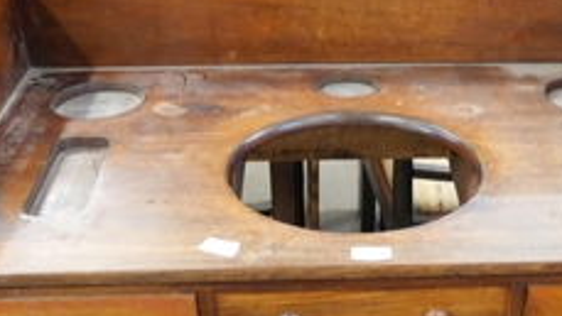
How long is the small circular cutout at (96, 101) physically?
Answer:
11 centimetres
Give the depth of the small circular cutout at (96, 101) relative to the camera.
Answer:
144 centimetres
